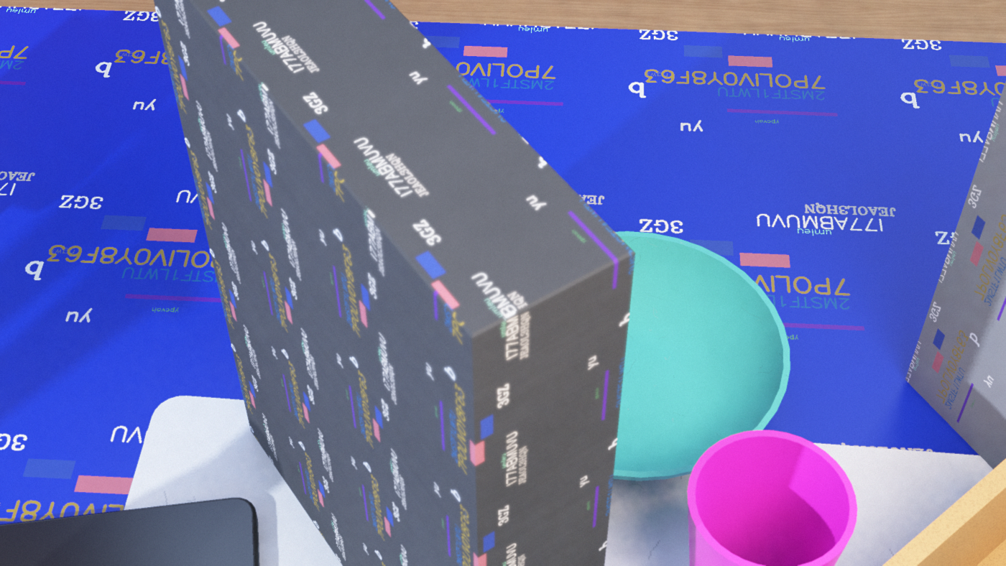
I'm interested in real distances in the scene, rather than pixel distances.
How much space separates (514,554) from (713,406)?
249 millimetres

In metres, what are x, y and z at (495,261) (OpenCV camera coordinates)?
(-0.002, -0.006, 0.406)

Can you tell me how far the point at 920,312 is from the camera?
0.76m

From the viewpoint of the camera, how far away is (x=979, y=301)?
65.6cm

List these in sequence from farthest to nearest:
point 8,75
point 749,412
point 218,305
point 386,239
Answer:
point 8,75 → point 218,305 → point 749,412 → point 386,239

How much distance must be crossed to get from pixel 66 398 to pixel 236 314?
14.9 centimetres

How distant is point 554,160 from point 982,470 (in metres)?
0.28

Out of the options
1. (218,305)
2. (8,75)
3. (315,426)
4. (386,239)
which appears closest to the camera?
(386,239)

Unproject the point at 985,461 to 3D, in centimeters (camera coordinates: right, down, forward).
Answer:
(22.6, 8.4, 70.3)

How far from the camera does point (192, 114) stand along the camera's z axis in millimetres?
540

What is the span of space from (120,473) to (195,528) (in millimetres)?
54

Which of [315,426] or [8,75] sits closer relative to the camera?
[315,426]

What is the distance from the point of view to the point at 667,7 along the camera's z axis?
211.0 centimetres

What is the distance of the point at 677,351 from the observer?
29.14 inches

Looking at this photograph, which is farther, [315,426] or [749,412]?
[749,412]

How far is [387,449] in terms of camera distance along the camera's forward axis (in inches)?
20.17

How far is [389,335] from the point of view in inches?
17.78

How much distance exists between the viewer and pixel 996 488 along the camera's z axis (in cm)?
60.5

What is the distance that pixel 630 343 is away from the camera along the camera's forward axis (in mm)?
743

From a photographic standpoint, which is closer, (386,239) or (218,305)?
(386,239)

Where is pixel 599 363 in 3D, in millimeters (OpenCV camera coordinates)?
(28, 24, 438)

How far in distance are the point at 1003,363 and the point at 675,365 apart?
15.5 cm

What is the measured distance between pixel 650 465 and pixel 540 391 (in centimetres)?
27.2
